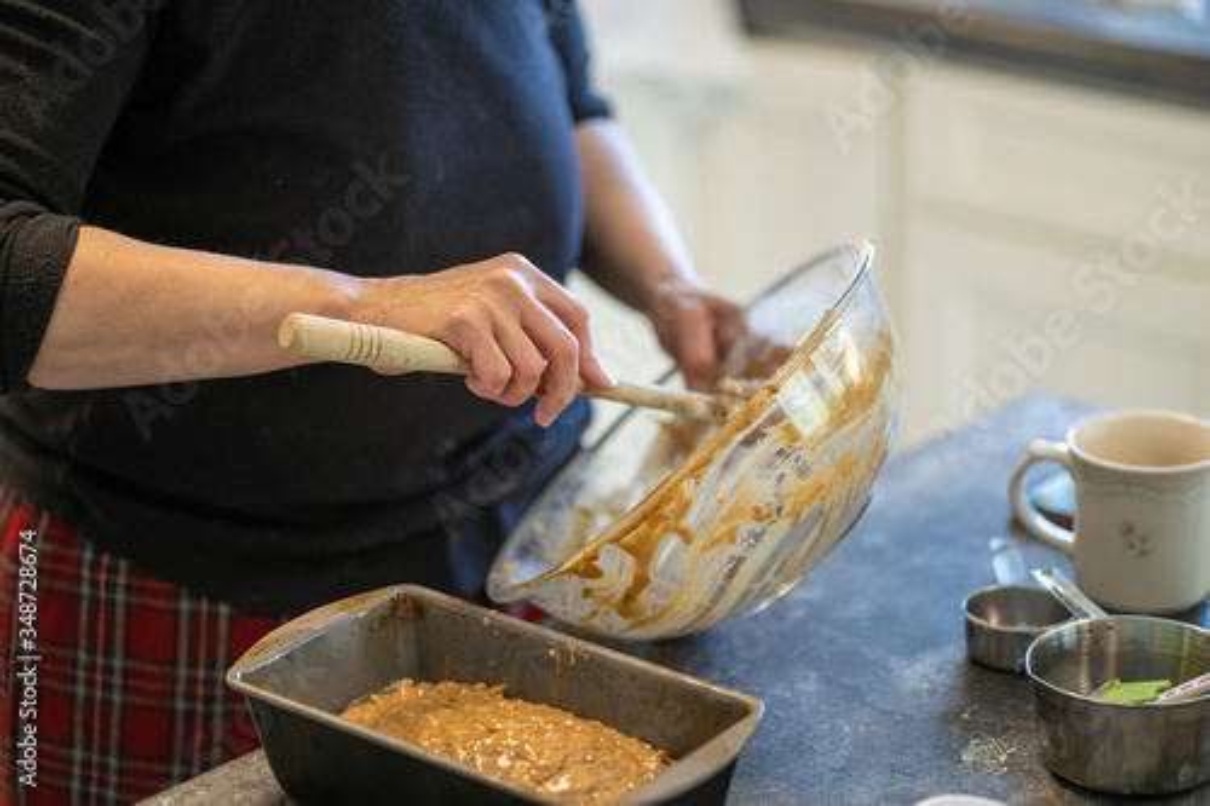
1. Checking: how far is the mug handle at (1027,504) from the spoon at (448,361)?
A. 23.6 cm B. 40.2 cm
B
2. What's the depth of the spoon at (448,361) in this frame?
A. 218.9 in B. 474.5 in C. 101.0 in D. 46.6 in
D
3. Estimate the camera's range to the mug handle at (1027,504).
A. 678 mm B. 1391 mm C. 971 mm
B
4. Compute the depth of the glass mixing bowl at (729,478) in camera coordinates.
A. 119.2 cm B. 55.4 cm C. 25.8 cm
A
